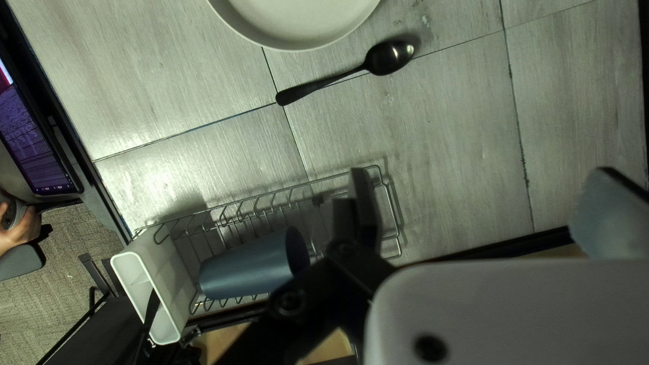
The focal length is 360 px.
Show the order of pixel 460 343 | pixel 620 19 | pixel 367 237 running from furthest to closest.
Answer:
pixel 620 19
pixel 367 237
pixel 460 343

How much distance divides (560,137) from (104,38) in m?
0.64

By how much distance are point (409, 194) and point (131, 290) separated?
42.5 centimetres

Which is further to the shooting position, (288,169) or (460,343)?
(288,169)

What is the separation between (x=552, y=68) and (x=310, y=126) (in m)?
0.33

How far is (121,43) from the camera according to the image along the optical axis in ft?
1.61

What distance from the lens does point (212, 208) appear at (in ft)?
1.85

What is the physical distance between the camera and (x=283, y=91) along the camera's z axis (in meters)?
0.50

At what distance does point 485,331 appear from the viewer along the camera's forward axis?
6.9 centimetres

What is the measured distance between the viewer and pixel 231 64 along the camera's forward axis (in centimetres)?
49.3

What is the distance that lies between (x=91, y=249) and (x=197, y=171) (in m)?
1.40

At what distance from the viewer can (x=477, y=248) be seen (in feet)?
1.87

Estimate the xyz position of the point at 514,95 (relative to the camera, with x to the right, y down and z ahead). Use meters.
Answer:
(0.257, -0.113, 0.489)

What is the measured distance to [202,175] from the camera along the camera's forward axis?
551 mm

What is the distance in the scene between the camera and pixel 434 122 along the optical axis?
0.51 m

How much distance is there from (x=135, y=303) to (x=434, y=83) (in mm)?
518

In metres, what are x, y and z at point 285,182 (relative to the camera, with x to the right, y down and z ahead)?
(-0.056, 0.003, 0.548)

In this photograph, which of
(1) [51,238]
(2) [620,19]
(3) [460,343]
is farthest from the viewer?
(1) [51,238]

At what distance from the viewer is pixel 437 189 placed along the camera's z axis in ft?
1.77

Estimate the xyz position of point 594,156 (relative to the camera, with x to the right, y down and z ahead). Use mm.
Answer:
(381, -33, 512)

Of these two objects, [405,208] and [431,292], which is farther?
[405,208]

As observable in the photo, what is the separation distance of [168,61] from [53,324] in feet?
6.12
